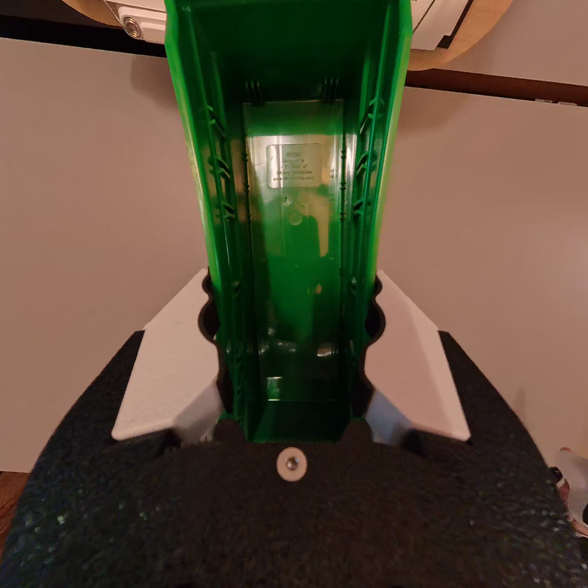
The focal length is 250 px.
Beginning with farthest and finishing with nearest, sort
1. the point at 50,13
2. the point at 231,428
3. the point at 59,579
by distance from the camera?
the point at 50,13 > the point at 231,428 > the point at 59,579

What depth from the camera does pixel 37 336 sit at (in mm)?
344

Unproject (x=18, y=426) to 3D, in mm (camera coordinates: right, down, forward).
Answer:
(-412, 198, 372)

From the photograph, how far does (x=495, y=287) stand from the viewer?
338 millimetres

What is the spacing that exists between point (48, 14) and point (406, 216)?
45.8cm

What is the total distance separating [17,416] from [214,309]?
0.49m

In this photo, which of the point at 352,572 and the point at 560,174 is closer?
the point at 352,572

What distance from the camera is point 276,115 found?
179 millimetres

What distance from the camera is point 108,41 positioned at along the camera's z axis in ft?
0.91

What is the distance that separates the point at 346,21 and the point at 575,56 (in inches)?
14.11

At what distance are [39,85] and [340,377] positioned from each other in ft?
1.49

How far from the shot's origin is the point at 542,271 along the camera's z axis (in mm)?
333

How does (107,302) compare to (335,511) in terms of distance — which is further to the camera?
(107,302)

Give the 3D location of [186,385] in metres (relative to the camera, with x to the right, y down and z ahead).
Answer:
(-0.030, 0.026, 0.070)

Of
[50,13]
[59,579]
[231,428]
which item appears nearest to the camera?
[59,579]

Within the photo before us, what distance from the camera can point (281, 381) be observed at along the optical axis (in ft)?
0.71

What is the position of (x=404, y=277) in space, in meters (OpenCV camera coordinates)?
(0.149, -0.022, 0.334)

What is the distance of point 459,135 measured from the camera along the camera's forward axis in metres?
0.30

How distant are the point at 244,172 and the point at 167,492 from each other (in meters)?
0.18

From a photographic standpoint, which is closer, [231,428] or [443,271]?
[231,428]

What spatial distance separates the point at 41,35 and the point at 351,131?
0.38 meters

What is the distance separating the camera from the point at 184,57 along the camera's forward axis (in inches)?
4.24

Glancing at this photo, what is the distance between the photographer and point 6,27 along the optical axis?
27.3 cm
